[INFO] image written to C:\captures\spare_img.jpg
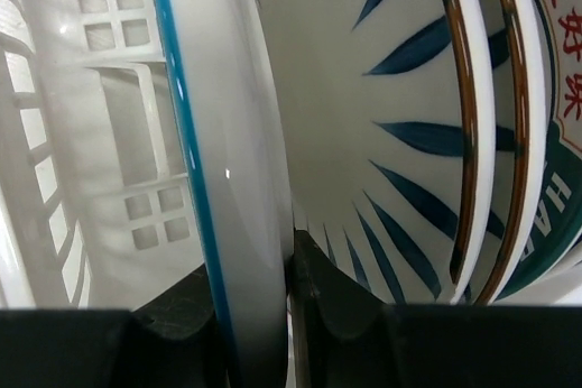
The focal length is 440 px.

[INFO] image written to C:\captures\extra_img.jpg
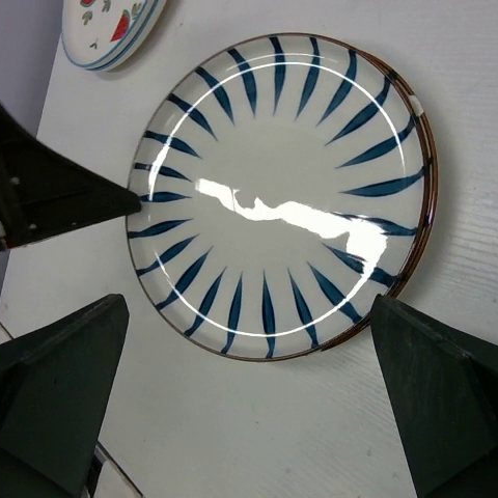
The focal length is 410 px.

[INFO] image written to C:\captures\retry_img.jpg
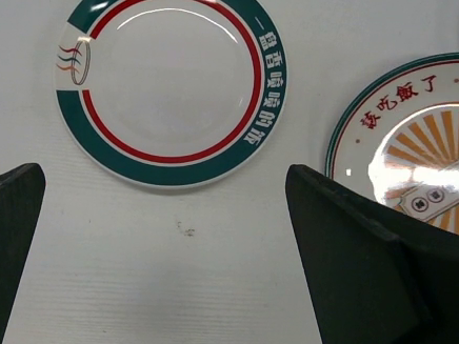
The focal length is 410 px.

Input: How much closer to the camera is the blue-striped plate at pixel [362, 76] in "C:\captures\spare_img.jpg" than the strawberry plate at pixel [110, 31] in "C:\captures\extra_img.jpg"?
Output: 303 mm
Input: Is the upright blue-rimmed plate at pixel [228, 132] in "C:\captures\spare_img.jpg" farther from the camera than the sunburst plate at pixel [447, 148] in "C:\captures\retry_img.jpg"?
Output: no
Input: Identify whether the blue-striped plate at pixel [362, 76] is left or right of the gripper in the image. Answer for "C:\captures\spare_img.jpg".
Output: right
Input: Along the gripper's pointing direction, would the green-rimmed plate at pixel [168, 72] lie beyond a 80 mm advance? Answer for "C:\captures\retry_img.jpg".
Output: yes
